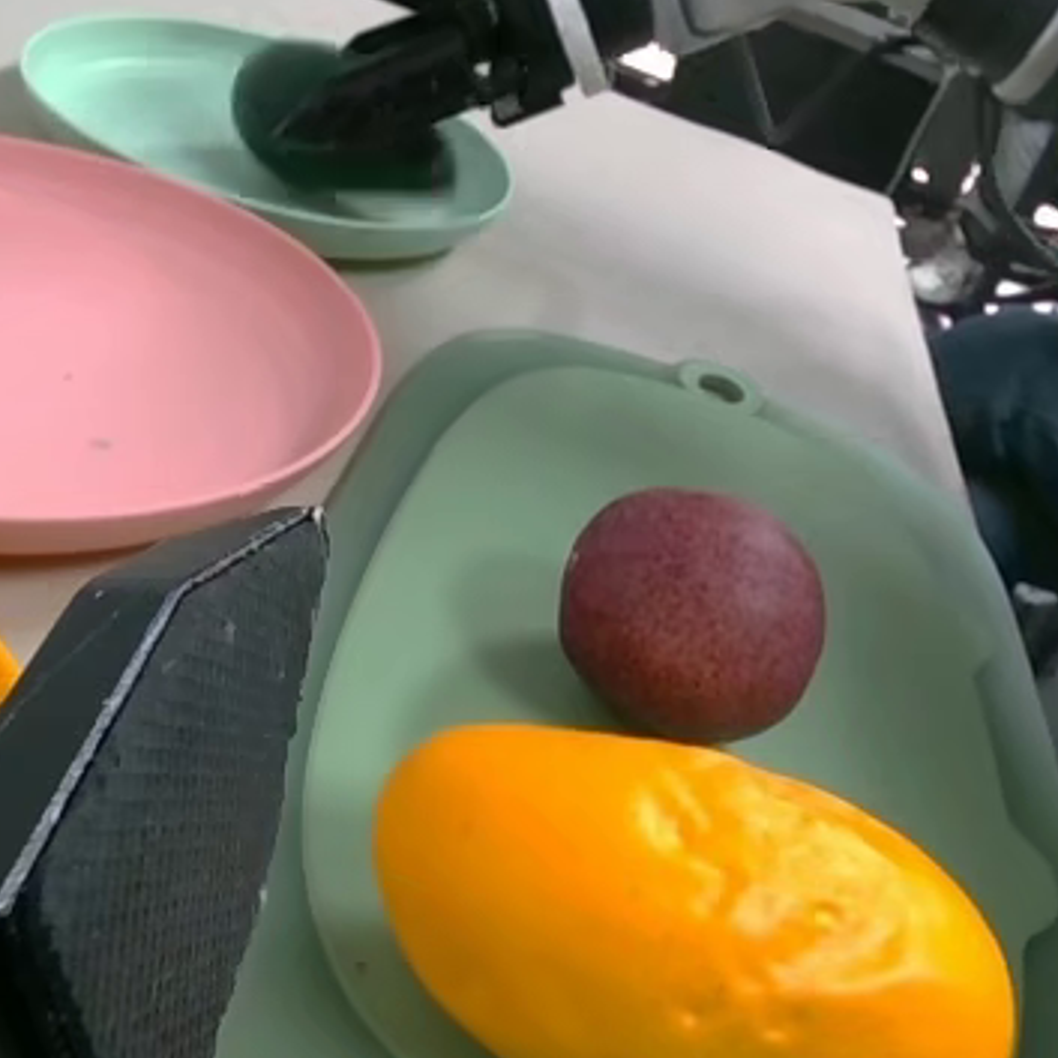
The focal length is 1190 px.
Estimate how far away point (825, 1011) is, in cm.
17.1
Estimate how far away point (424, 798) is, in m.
0.18
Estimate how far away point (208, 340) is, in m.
0.34
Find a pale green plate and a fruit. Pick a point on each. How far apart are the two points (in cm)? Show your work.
Pale green plate: at (448, 639), depth ≈ 27.5 cm
Fruit: at (672, 930), depth ≈ 17.4 cm
Difference in the image plane ≈ 5.5 cm
Depth difference = 27.5 − 17.4 = 10.1 cm
Distance = √(difference in the image plane² + depth difference²) = √(5.5² + 10.1²) = 11.5 cm
